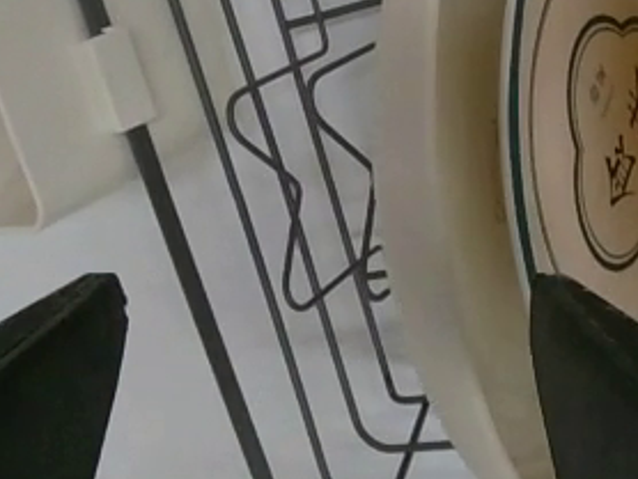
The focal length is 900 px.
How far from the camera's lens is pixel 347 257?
1.304 feet

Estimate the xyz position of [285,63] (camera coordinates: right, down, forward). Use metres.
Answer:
(-0.013, -0.072, 0.366)

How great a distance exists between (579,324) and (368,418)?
0.32m

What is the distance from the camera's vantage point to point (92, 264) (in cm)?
45.4

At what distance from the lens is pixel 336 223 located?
0.40 m

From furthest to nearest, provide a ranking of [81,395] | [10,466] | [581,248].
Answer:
[581,248]
[81,395]
[10,466]

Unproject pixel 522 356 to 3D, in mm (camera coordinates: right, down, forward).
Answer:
(43, 25, 189)

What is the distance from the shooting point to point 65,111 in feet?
0.88

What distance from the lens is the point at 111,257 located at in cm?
44.8

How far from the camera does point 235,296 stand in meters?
0.43

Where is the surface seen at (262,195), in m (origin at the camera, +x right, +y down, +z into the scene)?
(-0.025, -0.020, 0.404)

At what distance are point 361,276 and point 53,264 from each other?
16.6 centimetres

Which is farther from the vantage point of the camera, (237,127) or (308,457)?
(308,457)

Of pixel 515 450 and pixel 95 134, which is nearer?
pixel 515 450

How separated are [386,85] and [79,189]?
4.98 inches

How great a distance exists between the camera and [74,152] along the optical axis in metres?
0.27

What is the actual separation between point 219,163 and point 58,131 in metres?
0.14

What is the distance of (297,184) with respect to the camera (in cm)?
39.4

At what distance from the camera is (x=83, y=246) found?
45.2 cm

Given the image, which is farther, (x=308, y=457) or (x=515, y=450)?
(x=308, y=457)

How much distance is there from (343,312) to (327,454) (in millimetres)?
81

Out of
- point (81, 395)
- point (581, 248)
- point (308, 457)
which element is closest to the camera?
point (81, 395)

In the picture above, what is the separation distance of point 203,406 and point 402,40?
1.057 feet
